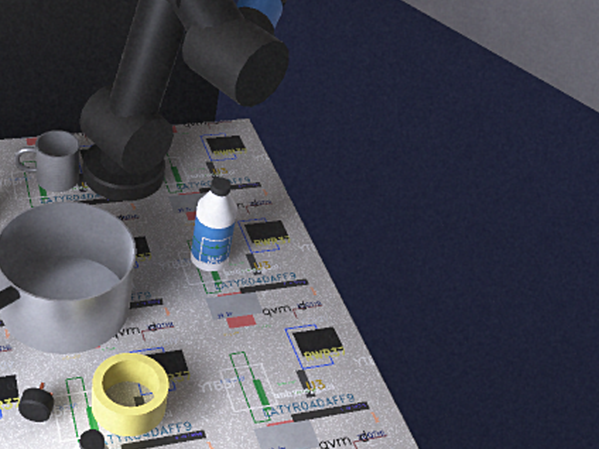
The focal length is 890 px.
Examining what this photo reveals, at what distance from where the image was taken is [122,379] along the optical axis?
121.2 cm

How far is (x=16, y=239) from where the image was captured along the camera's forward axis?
50.18 inches

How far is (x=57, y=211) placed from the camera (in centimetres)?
129.6

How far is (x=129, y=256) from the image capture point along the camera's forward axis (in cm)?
128.7

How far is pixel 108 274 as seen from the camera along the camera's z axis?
1351mm

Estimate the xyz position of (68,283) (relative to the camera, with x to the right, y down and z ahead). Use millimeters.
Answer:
(-351, 90, 1323)

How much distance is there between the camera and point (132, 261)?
4.160 feet

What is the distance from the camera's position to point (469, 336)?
8.887 feet

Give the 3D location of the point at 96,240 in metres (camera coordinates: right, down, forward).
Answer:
(-0.311, 0.026, 1.336)

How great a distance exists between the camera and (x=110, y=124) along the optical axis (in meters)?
1.411

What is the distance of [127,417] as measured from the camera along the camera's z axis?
112.7cm
